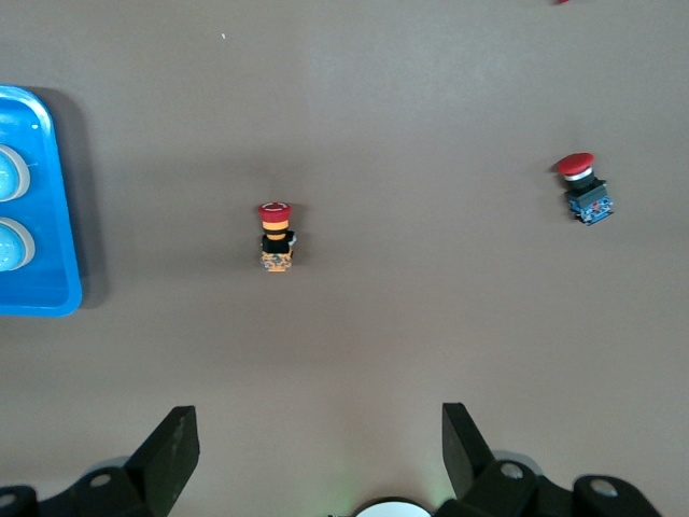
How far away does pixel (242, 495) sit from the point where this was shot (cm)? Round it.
66 centimetres
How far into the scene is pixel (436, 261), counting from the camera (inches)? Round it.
21 inches
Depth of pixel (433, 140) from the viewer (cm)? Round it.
47 centimetres
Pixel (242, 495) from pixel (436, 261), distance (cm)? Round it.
48 centimetres
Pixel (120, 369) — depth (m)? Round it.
0.57 metres
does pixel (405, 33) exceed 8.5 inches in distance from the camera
yes
